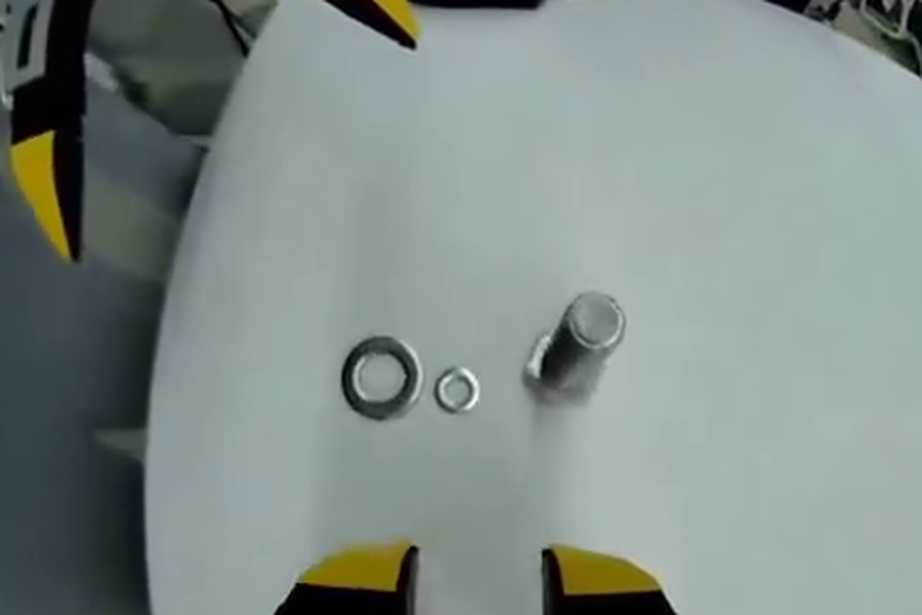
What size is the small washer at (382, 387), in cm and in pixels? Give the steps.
True span ≈ 3.7 cm
Edges: (382, 336), (382, 419)
Apparent span = 419 − 336 = 83 px
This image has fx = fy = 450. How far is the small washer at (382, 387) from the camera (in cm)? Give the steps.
Distance from the camera = focal length × true span / apparent span = 450 × 3.7 / 83 = 20.1 cm
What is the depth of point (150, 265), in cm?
21.8
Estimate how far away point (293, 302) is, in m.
0.209
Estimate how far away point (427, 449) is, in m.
0.187
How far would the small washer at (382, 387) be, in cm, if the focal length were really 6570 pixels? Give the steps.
Distance from the camera = focal length × true span / apparent span = 6570 × 3.7 / 83 = 292.9 cm
